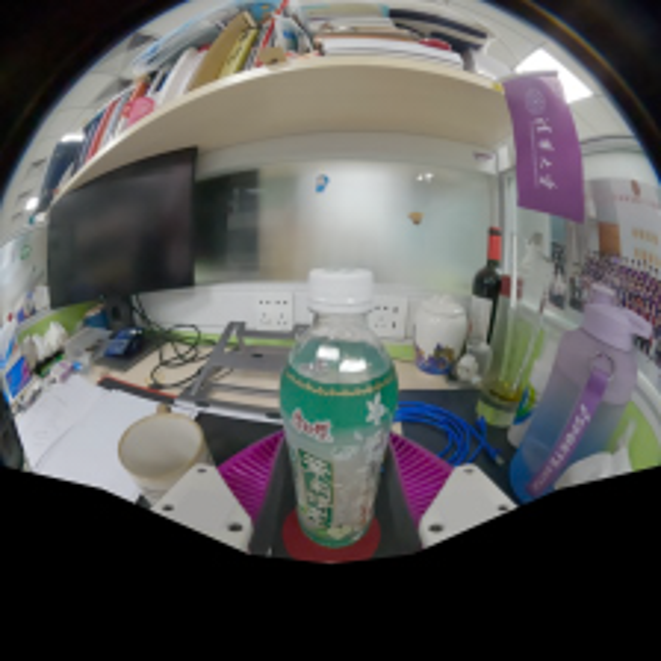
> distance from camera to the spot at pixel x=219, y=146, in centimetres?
It's about 41.0 centimetres away.
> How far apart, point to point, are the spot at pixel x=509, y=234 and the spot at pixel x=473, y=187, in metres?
Around 0.123 metres.
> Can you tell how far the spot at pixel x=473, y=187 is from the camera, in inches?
About 16.3 inches.
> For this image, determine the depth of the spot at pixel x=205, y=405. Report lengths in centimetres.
34.0 centimetres, roughly.
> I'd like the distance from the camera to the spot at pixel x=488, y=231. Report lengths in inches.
15.3 inches or so.
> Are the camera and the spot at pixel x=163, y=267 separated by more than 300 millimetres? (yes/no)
Yes.
